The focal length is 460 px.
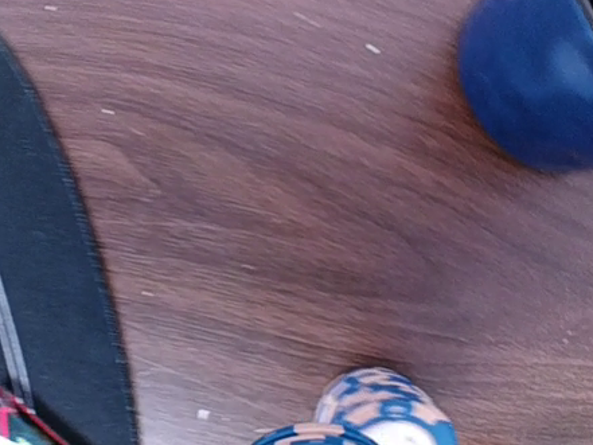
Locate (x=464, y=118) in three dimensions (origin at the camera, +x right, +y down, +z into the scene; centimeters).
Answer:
(6.4, -4.0, 16.3)

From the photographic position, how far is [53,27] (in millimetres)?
163

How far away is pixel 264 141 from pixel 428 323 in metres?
0.089

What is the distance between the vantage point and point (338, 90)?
0.163 meters

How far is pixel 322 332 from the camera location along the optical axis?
159 millimetres

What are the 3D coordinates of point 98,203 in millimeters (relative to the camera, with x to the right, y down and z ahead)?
(-74, -8, 160)

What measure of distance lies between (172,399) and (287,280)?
0.063 m

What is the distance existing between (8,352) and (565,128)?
21.2 cm

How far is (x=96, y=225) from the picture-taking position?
160mm

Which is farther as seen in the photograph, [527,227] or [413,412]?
[527,227]

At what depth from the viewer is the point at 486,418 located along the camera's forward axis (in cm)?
15.8

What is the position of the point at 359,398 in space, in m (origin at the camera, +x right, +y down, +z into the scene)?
(0.019, 0.054, 0.132)

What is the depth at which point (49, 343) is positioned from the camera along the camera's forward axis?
0.155 meters

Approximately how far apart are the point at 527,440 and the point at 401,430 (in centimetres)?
8.8

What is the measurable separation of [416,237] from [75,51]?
152 millimetres

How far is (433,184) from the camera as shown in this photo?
16.2cm

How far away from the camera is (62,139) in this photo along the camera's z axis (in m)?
0.161

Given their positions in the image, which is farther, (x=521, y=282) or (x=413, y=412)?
(x=521, y=282)

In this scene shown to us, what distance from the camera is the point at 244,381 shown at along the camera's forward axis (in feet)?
0.518

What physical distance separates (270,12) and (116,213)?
3.76 inches

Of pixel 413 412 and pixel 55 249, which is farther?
pixel 55 249
